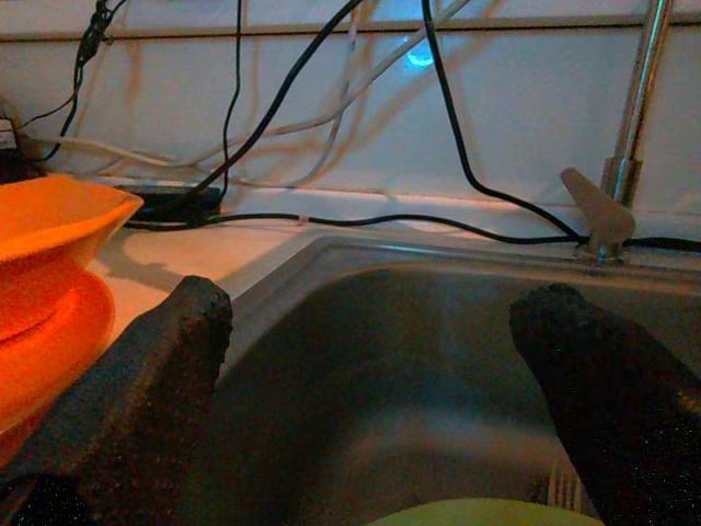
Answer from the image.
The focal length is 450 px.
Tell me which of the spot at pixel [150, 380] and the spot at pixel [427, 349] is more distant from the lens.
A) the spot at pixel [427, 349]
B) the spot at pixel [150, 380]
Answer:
A
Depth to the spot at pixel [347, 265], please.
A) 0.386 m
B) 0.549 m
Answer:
A
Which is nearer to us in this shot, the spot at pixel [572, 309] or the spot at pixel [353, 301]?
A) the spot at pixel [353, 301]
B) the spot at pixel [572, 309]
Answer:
B
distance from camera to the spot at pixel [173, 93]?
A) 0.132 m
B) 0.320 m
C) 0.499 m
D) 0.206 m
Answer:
C
